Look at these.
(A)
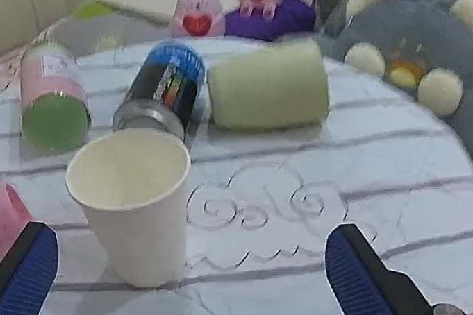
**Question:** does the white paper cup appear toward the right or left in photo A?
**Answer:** left

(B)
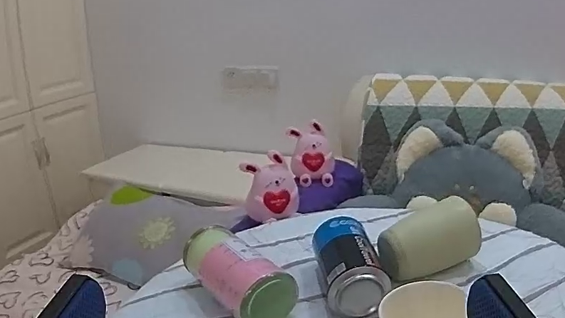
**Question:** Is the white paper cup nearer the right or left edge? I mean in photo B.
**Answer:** right

